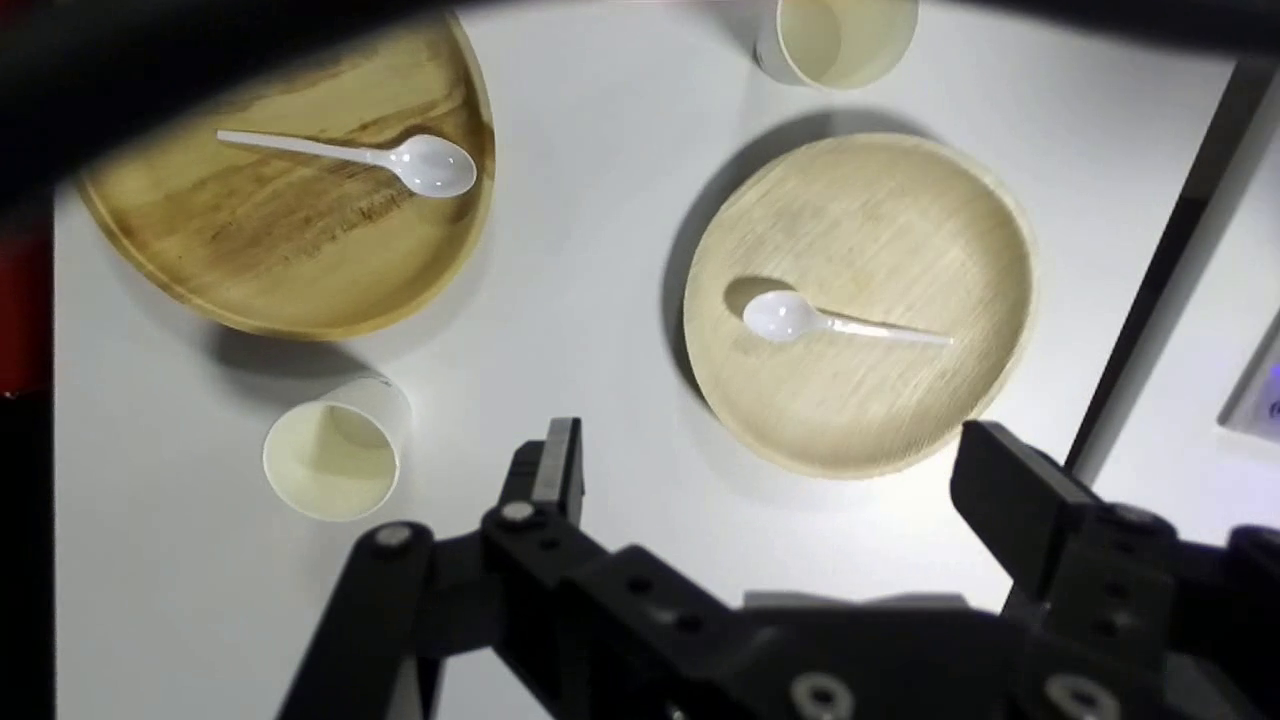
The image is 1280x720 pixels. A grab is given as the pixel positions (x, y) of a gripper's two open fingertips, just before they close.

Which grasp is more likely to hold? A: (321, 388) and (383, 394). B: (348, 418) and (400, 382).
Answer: B

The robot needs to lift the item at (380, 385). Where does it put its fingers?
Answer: [[336, 378], [425, 435]]

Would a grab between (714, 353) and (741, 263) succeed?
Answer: No

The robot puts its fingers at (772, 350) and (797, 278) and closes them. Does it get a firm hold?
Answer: Yes

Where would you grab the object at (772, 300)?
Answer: [[779, 356], [792, 271]]

